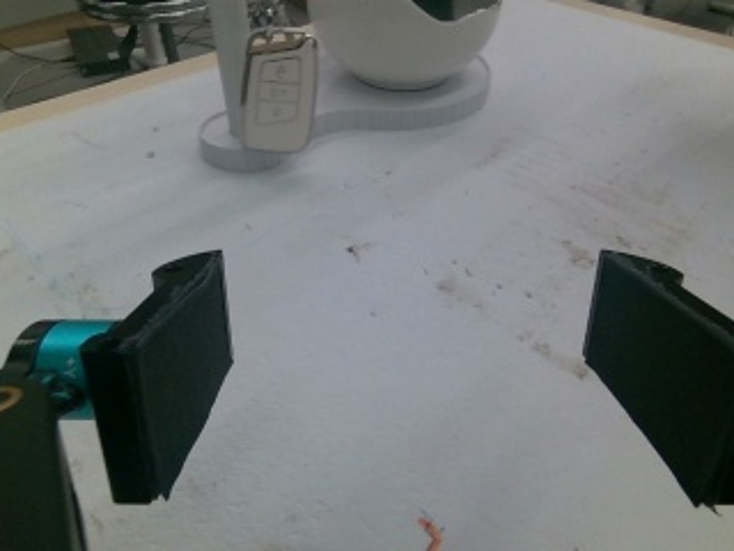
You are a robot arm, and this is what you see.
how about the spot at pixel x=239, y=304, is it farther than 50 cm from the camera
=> nope
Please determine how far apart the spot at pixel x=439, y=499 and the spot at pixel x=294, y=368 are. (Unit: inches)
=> 2.9 in
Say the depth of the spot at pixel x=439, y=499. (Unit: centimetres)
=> 16.7 cm
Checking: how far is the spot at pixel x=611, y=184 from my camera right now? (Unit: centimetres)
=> 30.9 cm
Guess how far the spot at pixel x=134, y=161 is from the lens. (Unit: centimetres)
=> 30.9 cm
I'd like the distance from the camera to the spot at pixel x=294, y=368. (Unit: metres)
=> 0.202 m
